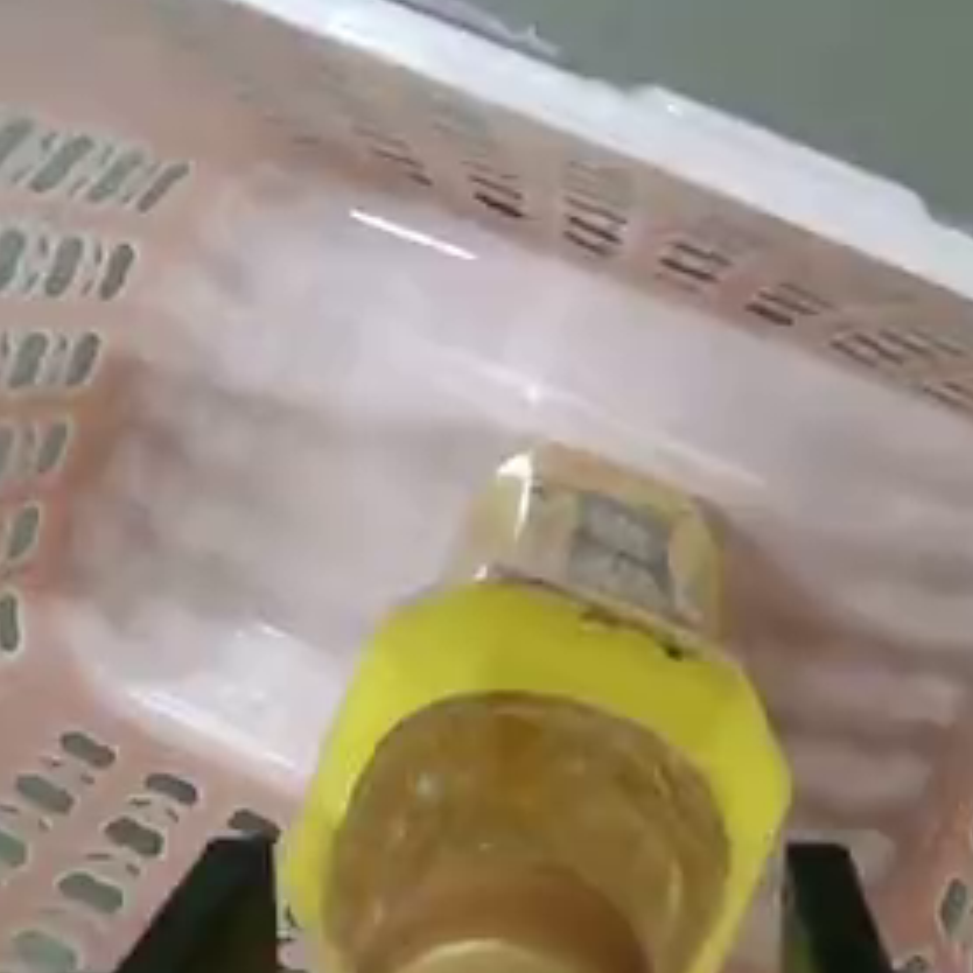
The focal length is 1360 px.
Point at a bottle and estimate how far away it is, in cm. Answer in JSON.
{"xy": [533, 838], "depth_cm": 14.8}
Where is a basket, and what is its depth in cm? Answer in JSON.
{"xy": [43, 281], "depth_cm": 28.0}
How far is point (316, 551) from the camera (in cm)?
34.2
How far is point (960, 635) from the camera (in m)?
0.343
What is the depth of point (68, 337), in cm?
30.0
